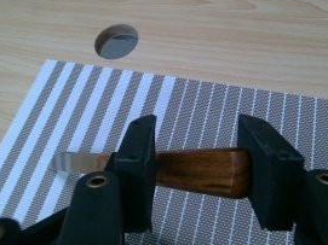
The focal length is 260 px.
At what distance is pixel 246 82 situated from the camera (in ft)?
0.790

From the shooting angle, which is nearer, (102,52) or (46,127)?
(46,127)

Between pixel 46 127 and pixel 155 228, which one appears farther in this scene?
pixel 46 127

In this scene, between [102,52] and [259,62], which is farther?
[102,52]

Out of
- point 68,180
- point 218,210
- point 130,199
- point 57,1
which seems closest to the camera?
point 130,199

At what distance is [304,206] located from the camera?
0.068m

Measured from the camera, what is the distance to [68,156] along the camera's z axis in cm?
22.7

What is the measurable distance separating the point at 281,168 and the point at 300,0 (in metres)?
0.270

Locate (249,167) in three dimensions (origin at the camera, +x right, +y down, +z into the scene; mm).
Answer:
(28, 15, 85)

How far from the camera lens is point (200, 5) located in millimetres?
290

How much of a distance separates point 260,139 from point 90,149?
188mm

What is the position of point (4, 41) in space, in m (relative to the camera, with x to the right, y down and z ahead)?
(-0.192, -0.098, 0.321)

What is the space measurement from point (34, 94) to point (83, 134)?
0.078 meters

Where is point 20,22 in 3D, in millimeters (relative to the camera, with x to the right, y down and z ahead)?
(-179, -125, 331)

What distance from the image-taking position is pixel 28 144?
0.836ft

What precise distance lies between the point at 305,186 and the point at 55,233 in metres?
0.064

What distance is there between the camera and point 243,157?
0.085m

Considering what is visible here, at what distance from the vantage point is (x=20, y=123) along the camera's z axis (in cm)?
26.6

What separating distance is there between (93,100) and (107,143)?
4.9 centimetres

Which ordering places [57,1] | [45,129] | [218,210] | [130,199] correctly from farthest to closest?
[57,1]
[45,129]
[218,210]
[130,199]

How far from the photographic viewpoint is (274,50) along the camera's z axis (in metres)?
0.250

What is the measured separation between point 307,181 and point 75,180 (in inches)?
7.98

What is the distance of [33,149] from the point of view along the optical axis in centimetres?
25.2
